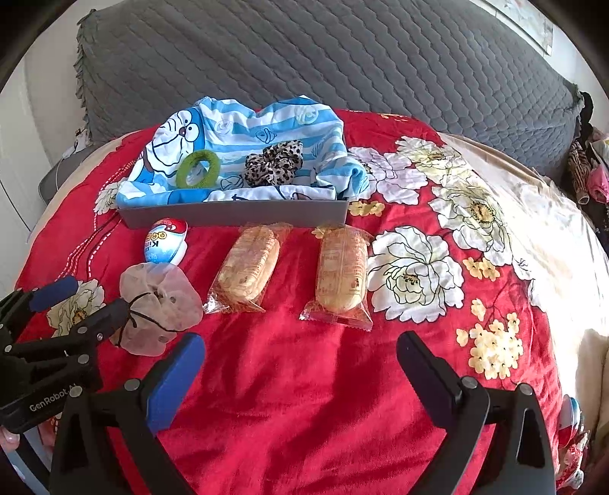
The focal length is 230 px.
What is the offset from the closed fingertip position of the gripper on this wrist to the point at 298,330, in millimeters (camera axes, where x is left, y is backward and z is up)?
(4, -54, -15)

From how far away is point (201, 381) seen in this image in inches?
6.28

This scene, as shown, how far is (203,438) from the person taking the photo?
0.407 feet

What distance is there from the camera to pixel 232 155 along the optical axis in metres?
0.35

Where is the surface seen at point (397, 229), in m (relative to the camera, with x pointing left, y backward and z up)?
(-0.100, -0.232, 0.039)

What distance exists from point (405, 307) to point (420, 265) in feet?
0.17

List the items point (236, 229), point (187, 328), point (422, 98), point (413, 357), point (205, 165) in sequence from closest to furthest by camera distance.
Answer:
point (413, 357) → point (187, 328) → point (236, 229) → point (205, 165) → point (422, 98)

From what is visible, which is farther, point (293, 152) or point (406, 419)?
point (293, 152)

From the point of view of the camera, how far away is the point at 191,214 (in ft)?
0.79

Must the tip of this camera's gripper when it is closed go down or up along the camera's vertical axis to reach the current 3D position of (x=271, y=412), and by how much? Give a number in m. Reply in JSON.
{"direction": "down", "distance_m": 0.065}

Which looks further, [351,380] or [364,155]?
[364,155]

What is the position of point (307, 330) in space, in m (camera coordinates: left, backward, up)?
(-0.004, -0.183, -0.052)

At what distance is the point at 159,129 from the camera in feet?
0.91

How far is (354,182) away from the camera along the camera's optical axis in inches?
8.40

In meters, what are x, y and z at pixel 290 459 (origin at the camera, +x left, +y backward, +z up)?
(0.009, -0.123, -0.137)

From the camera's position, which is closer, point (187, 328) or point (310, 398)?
point (310, 398)

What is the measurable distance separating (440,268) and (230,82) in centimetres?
65.6

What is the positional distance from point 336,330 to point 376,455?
0.352ft

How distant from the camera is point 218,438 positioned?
4.92 inches

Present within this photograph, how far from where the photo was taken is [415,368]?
83 mm

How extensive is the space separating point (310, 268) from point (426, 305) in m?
0.11

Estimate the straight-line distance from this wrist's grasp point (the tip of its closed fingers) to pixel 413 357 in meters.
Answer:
0.06

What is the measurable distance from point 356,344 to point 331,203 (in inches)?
5.26

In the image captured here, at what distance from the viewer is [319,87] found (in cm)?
49.2

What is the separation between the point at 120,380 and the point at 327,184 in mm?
273

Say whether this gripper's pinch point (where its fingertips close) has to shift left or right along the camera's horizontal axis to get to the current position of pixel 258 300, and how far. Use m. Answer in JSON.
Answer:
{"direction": "left", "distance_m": 0.038}

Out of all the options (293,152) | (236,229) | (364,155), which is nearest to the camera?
(236,229)
